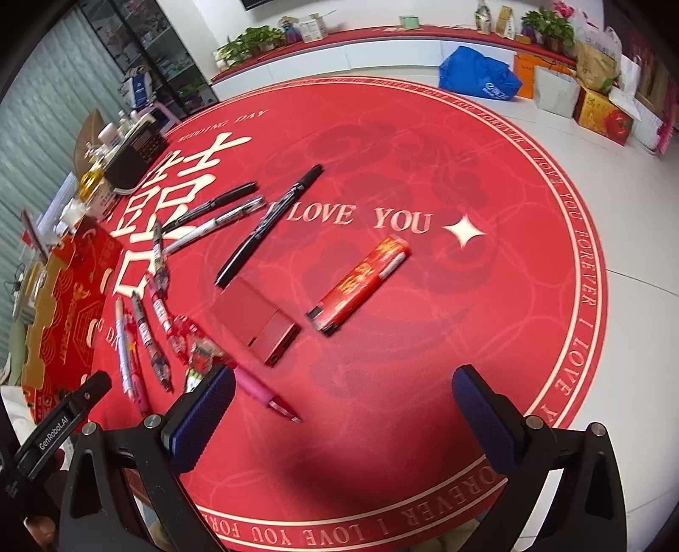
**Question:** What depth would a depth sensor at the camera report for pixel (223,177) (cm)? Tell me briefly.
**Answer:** The z-distance from the camera to pixel (223,177) is 27.7 cm.

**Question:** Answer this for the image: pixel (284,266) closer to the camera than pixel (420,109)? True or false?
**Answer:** True

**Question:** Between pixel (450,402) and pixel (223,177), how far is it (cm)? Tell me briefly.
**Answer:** Measured in 3D, the distance from pixel (223,177) to pixel (450,402) is 32.5 cm.

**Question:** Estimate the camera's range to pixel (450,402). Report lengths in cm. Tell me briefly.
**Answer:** Pixel (450,402) appears at a camera distance of 12.8 cm.

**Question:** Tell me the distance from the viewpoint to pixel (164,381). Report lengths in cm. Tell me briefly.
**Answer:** From the lens, pixel (164,381) is about 17.2 cm away.

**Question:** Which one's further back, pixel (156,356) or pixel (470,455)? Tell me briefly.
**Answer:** Depth comparison of pixel (156,356) and pixel (470,455): the farther is pixel (156,356).

